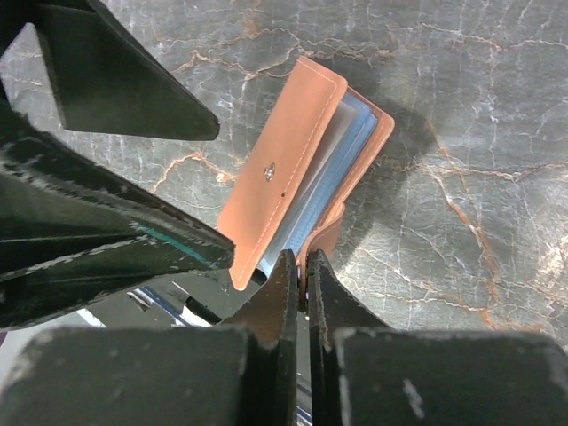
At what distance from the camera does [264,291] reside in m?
0.102

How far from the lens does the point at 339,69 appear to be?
0.668 ft

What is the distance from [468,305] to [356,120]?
0.342 ft

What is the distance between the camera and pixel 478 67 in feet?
0.548

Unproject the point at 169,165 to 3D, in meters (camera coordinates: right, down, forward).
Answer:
(-0.081, -0.034, 0.279)

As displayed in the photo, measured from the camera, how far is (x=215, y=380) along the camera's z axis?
32mm

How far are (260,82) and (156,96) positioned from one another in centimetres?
6.5

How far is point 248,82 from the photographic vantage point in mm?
236

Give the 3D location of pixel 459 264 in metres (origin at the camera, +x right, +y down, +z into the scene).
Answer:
(0.085, 0.025, 0.179)

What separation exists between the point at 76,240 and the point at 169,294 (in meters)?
0.177

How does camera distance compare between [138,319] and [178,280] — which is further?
[138,319]

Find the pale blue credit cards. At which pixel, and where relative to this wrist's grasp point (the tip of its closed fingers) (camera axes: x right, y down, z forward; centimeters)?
(325, 173), offset (1.0, -3.4, 1.6)

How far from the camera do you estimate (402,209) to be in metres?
0.192

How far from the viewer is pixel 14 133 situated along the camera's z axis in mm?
94

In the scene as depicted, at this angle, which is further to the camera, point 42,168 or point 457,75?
point 457,75

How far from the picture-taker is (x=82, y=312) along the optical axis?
35.2 cm

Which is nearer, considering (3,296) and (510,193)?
(3,296)

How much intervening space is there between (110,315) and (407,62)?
29.4 cm
